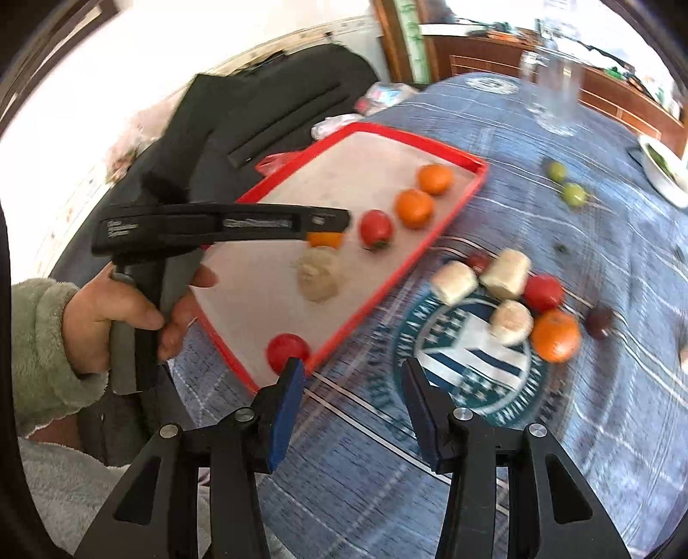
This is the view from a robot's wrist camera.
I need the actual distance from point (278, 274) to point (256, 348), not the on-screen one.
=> 7.2 cm
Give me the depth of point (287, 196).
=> 30.0 cm
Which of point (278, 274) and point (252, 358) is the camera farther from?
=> point (278, 274)
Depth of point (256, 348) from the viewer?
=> 20.8 cm
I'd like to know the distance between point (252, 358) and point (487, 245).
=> 22.1 cm
